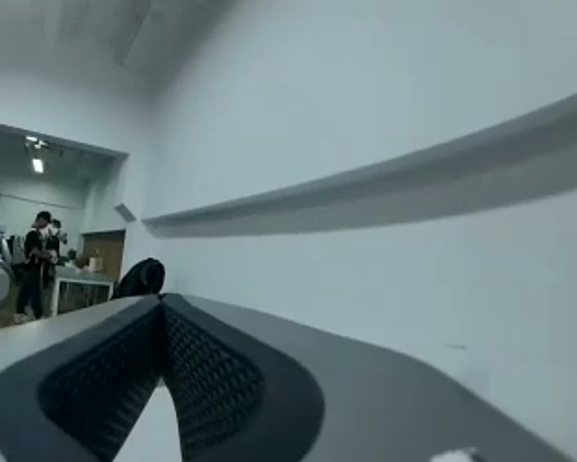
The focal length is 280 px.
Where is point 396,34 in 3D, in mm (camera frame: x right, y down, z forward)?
(383, -568, 778)

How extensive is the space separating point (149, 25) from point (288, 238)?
2.289 meters

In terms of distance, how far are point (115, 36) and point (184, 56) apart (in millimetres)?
981

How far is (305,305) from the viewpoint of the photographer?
1213 millimetres

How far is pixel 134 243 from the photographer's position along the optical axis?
2553 millimetres

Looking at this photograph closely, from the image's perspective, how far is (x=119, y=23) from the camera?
6.162 ft

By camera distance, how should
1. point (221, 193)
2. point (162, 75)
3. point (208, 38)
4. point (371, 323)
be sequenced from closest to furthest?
1. point (371, 323)
2. point (221, 193)
3. point (208, 38)
4. point (162, 75)

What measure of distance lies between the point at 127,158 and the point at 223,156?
1.683 metres

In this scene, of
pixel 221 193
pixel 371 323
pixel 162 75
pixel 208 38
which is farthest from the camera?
pixel 162 75

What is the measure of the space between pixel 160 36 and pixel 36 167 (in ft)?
12.945

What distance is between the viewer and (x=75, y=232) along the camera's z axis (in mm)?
4280

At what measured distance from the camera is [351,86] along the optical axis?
908 mm

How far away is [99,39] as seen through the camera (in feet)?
6.655

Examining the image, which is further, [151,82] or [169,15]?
[151,82]

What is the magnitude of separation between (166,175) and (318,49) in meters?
1.571

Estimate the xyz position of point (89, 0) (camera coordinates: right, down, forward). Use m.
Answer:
(-1.620, -2.065, 1.490)

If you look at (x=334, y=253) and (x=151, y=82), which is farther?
(x=151, y=82)

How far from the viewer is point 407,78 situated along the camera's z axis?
77.3 centimetres

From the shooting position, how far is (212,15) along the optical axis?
5.604 feet

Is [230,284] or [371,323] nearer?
[371,323]

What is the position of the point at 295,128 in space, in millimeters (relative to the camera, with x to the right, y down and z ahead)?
(45, -393, 1089)

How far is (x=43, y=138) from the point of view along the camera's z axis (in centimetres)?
184.4

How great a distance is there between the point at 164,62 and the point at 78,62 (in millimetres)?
979
